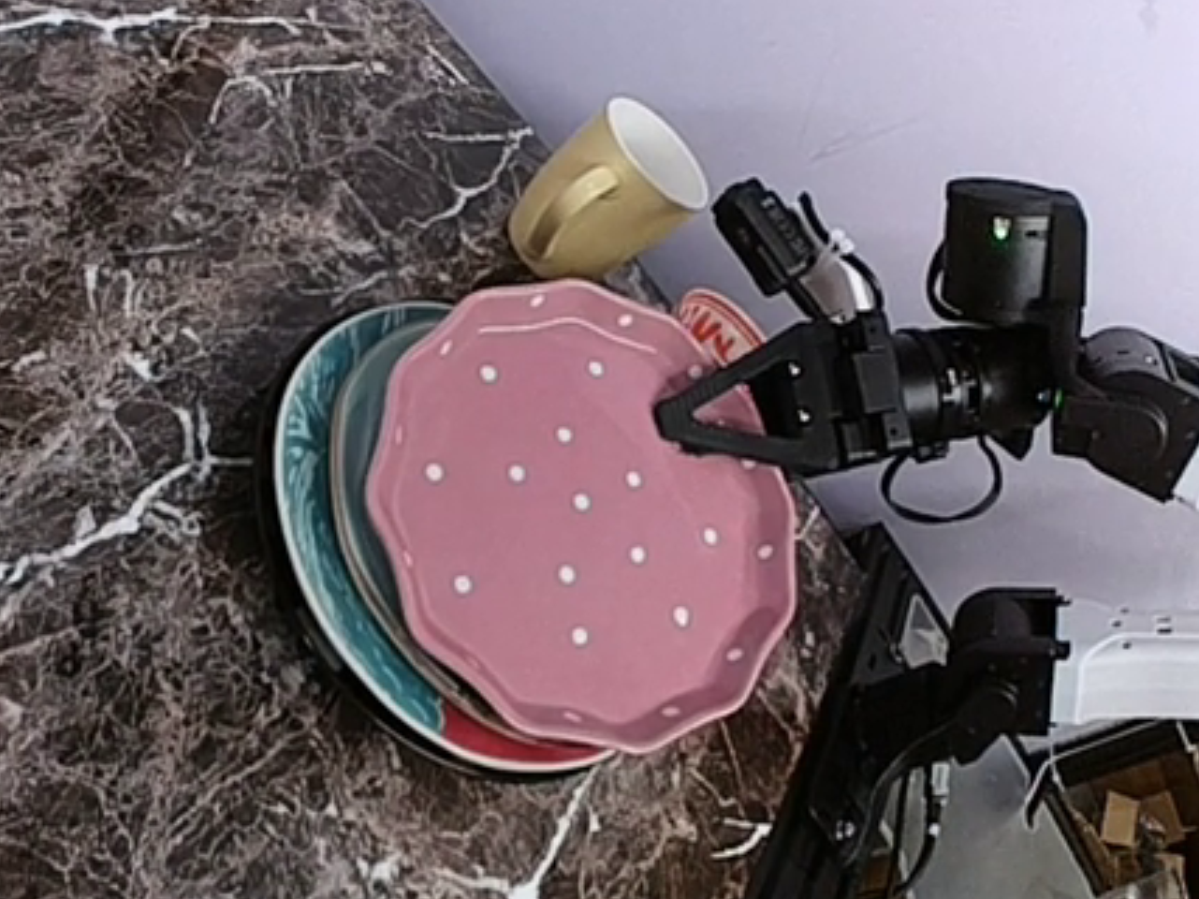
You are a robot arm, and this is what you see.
[INFO] the pink plate compared to the pale yellow mug, nearer: the pink plate
[INFO] width (the pale yellow mug): 73 mm
